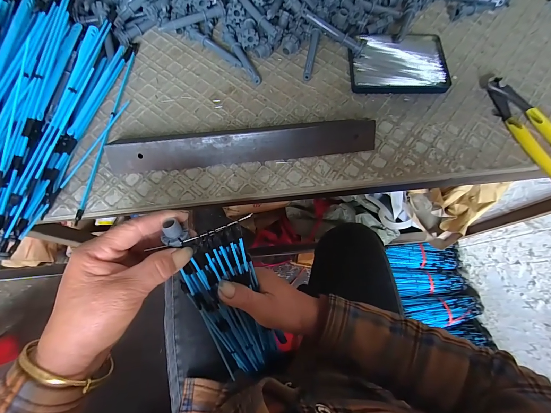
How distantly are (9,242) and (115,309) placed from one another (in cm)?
18.1

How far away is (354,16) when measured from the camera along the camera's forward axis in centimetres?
35.3

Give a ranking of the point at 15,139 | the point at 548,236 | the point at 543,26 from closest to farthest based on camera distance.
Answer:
the point at 15,139 < the point at 543,26 < the point at 548,236

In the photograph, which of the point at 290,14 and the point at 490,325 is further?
the point at 490,325

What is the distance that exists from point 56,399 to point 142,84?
0.351 meters

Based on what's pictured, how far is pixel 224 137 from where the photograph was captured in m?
0.306

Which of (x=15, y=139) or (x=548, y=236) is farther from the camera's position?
(x=548, y=236)

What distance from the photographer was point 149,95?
35.4 centimetres

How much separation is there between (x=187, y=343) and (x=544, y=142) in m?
0.564

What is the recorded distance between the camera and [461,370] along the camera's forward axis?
0.245m

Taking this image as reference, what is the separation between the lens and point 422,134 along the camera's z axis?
336 millimetres

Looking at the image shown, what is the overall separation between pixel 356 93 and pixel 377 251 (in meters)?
0.296

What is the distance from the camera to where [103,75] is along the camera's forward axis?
34.2cm

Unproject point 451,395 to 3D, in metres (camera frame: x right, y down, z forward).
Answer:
(0.164, 0.176, 0.245)

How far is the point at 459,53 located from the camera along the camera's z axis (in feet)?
1.227

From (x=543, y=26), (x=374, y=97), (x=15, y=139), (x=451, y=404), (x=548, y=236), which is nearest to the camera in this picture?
(x=451, y=404)

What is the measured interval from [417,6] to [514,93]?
0.183 metres

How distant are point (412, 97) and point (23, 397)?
48.1cm

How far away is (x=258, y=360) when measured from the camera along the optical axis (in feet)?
1.096

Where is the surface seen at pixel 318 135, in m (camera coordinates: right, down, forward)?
(0.052, -0.085, 0.314)

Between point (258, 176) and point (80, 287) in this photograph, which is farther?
point (258, 176)

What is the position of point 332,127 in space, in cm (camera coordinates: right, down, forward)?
(6.8, -9.5, 31.4)

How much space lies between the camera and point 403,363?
25.9cm
